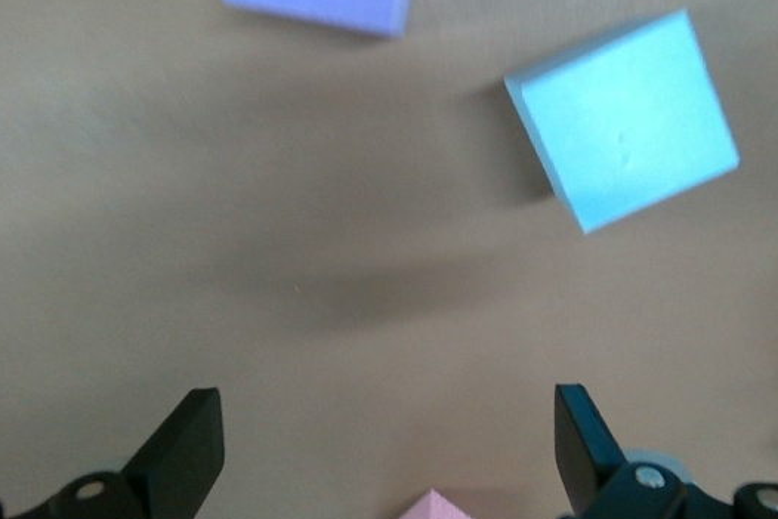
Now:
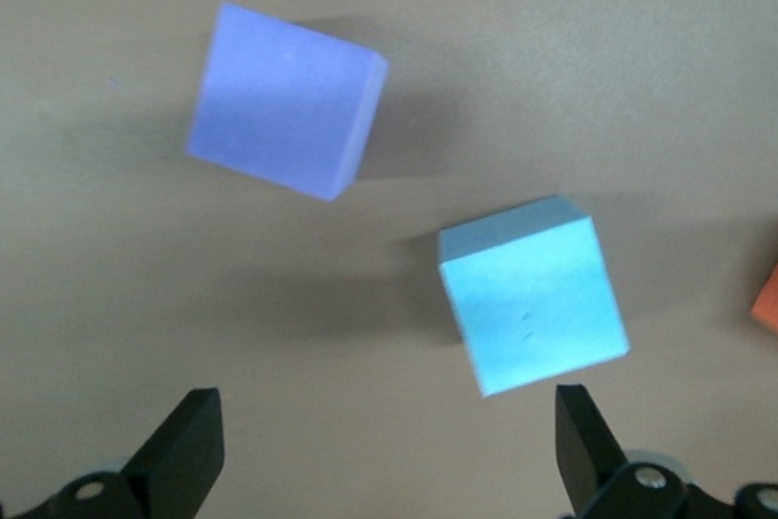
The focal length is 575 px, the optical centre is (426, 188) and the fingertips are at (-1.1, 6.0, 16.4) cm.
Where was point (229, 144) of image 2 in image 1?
out of view
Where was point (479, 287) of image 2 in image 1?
[566, 111]
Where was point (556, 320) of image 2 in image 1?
[656, 138]
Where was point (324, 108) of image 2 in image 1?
out of view
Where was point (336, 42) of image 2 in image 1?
out of view
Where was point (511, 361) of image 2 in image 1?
[608, 191]
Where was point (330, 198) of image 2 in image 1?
[390, 30]
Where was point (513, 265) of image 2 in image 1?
[602, 80]
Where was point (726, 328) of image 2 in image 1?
out of view
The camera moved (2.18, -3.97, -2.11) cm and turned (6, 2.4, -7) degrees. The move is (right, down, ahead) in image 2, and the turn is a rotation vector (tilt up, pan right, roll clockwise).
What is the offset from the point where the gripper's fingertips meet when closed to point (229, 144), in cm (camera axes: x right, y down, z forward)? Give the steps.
In image 1: out of view, so can't triangulate
Depth ≈ 22.3 cm
Right of the camera = (x - centre x) · depth / focal length = (229 - 426) · 22.3 / 575 = -7.6 cm
Down from the camera = (y - centre y) · depth / focal length = (144 - 188) · 22.3 / 575 = -1.7 cm
From the fingertips = (right, down, depth) - fingertips = (-7.6, -1.7, 22.3) - (-1.1, 6.0, 16.4) = (-6.5, -7.7, 5.9) cm
Would closing now pinch that exact spot? no
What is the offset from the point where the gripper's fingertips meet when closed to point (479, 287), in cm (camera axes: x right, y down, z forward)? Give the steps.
In image 1: (566, 111)
Lens distortion: small
With the camera's turn undone = (566, 111) rotated by (-6, -2.4, 7) degrees = (544, 188)
Parallax in y = 188 - 287 = -99 px
Pixels from centre = 188 - 188 = 0 px
Depth = (focal length · move down - pixels from centre · move ahead) / parallax = (575 · (-3.97) - 0 · (-2.11)) / (-99) = (-2282.75 - 0) / (-99) = -2282.75 / (-99) = 23.1 cm
Right of the camera = (x - centre x) · depth / focal length = (479 - 426) · 23.1 / 575 = 2.1 cm
Down from the camera = (y - centre y) · depth / focal length = (287 - 188) · 23.1 / 575 = 4.0 cm
From the fingertips = (right, down, depth) - fingertips = (2.1, 4.0, 23.1) - (-1.1, 6.0, 16.4) = (3.2, -2.0, 6.7) cm
Would closing now pinch that exact spot? no
